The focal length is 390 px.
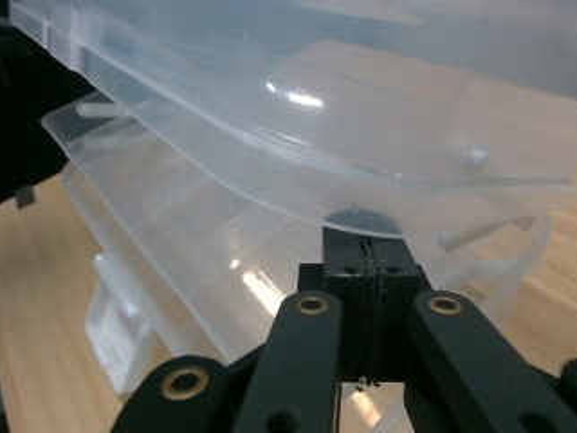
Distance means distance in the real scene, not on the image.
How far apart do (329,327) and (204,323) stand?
16.7cm

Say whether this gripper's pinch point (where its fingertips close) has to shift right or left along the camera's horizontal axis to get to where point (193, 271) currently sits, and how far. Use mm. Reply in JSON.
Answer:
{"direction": "left", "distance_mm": 75}

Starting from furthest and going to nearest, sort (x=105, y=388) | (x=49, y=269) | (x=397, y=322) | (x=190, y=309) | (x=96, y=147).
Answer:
(x=49, y=269) → (x=96, y=147) → (x=105, y=388) → (x=190, y=309) → (x=397, y=322)

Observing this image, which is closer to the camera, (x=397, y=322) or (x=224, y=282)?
(x=397, y=322)

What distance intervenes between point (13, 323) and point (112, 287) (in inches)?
7.76

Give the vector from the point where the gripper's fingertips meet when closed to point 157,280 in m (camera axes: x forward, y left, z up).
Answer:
(0.137, 0.099, -0.031)

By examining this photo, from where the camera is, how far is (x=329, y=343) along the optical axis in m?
0.062

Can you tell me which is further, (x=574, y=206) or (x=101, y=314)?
(x=574, y=206)

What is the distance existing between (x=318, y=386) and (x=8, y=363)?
0.372 m

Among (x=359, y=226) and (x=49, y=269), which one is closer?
(x=359, y=226)

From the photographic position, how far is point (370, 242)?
9.6 cm

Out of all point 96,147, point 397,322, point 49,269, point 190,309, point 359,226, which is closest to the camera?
point 397,322

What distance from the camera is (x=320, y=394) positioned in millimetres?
52

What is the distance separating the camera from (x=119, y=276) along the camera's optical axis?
9.20 inches

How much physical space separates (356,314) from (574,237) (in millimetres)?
293

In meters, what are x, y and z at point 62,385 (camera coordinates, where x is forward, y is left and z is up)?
(0.305, 0.168, -0.126)

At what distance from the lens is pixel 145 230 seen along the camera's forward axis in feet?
0.875

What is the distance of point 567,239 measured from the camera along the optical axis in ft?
0.942

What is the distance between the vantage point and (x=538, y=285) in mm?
266

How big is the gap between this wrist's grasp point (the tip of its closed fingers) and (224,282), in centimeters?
13.8

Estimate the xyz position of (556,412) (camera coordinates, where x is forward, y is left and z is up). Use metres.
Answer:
(0.045, -0.033, -0.024)

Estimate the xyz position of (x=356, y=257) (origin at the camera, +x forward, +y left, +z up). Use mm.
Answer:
(88, -16, -9)

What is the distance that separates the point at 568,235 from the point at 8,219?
582mm

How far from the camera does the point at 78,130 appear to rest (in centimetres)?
34.0

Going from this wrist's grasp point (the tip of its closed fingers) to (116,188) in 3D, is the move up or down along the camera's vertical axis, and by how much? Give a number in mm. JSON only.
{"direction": "up", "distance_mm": 29}

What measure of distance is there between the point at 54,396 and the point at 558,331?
35.6 centimetres

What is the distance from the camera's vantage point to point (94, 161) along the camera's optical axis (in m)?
0.316
